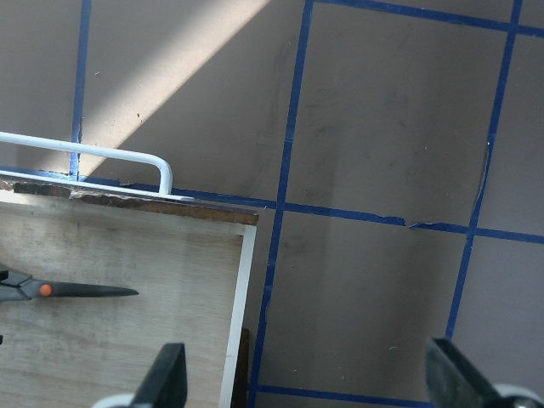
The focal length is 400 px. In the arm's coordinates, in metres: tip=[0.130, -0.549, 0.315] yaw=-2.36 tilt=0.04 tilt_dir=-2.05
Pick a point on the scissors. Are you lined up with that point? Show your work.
Scissors: pixel (18, 285)
Spot straight below the gripper: (275, 230)
Gap right in the picture ≈ -0.229 m
Gap up in the picture ≈ -0.022 m
Picture right, in the arm's axes = (cos(yaw), sin(yaw)) = (cos(-2.36), sin(-2.36)) = (-0.710, -0.704)
Picture up, in the arm's axes = (-sin(yaw), cos(yaw)) = (0.704, -0.710)
Move = gap right × picture right + gap up × picture up = -0.229 × (-0.710, -0.704) + (-0.022) × (0.704, -0.710) = (0.147, 0.177) m
New position = tip + move = (0.130, -0.549) + (0.147, 0.177) = (0.277, -0.372) m
Distance to move = √(0.147² + 0.177²) = 0.230 m
Lined up (within 0.02 m)? 0.230 ≥ 0.02, so no
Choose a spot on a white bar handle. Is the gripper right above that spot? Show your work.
White bar handle: pixel (10, 138)
Spot straight below the gripper: (275, 230)
Gap right in the picture ≈ -0.213 m
Gap up in the picture ≈ 0.102 m
Picture right, in the arm's axes = (cos(yaw), sin(yaw)) = (cos(-2.36), sin(-2.36)) = (-0.710, -0.704)
Picture up, in the arm's axes = (-sin(yaw), cos(yaw)) = (0.704, -0.710)
Move = gap right × picture right + gap up × picture up = -0.213 × (-0.710, -0.704) + 0.102 × (0.704, -0.710) = (0.223, 0.078) m
New position = tip + move = (0.130, -0.549) + (0.223, 0.078) = (0.353, -0.471) m
Distance to move = √(0.223² + 0.078²) = 0.236 m
Lined up (within 0.02 m)? 0.236 ≥ 0.02, so no
